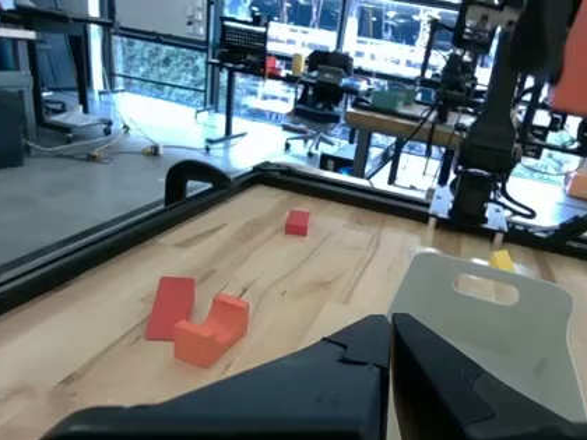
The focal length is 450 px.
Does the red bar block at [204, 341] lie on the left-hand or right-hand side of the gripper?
Left, as far as I can tell.
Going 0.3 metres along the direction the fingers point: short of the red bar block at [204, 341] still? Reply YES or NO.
NO.
